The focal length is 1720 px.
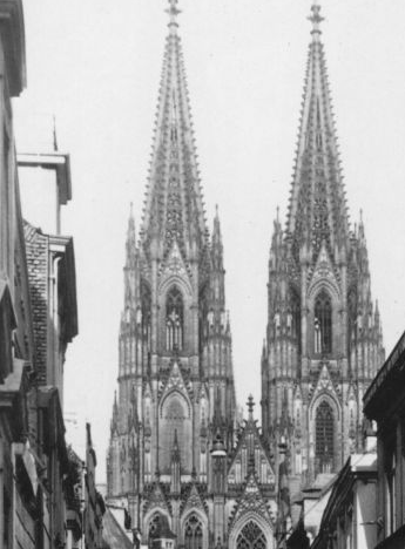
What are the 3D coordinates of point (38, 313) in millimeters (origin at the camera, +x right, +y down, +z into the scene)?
(-3031, 730, 31833)

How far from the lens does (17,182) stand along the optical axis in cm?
1959

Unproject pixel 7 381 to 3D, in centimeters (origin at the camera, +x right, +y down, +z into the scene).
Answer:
(-187, 103, 1648)

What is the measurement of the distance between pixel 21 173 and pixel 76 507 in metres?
14.0

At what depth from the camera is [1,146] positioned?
56.2ft

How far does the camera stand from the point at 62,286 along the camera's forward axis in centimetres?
3902

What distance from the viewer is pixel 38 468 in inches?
965

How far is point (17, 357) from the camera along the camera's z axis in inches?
746

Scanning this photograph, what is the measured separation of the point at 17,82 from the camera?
1837 centimetres

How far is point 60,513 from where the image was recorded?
126ft

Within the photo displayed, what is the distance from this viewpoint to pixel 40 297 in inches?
1276

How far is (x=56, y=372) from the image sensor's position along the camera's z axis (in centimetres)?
3707

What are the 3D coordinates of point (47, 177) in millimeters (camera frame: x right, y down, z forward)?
(-3136, -1953, 35152)
